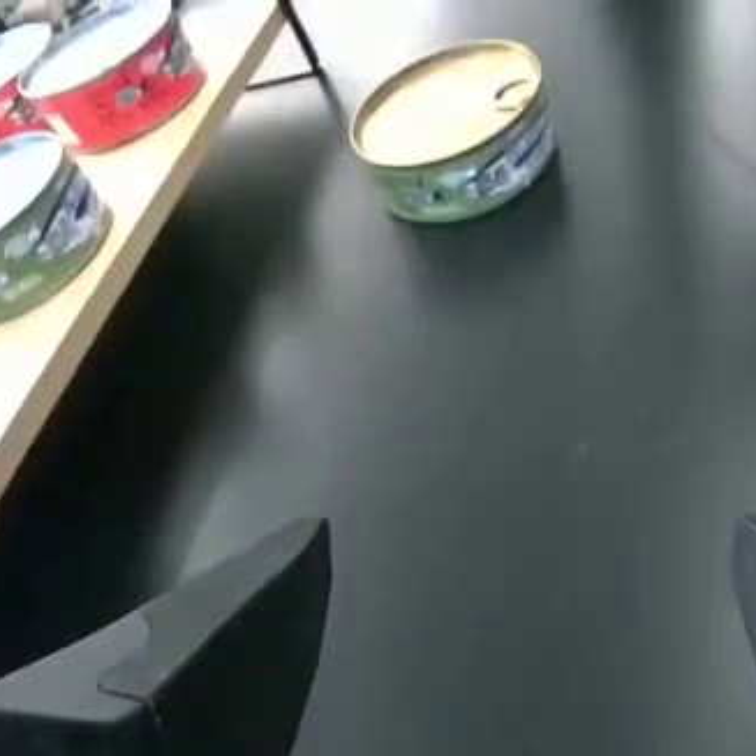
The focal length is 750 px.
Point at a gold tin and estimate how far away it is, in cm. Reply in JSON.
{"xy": [451, 128], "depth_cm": 30.5}
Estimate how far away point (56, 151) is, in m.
0.302
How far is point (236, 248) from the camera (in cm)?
35.9
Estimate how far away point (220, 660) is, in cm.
6.9
